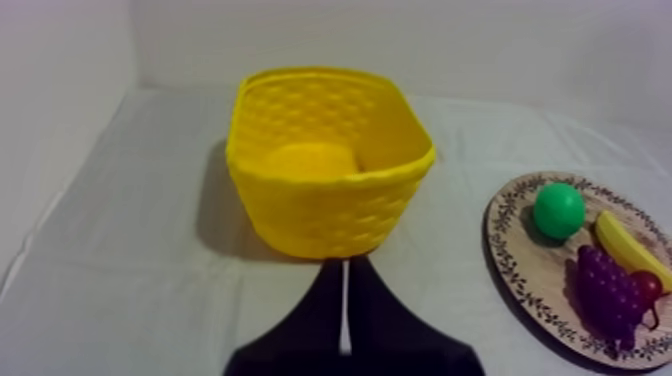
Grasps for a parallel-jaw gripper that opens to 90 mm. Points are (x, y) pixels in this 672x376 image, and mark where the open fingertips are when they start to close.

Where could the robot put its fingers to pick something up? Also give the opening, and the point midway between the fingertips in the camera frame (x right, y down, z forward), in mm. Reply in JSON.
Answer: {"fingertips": [[528, 197], [586, 232]], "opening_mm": 85, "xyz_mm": [264, 28, 407]}

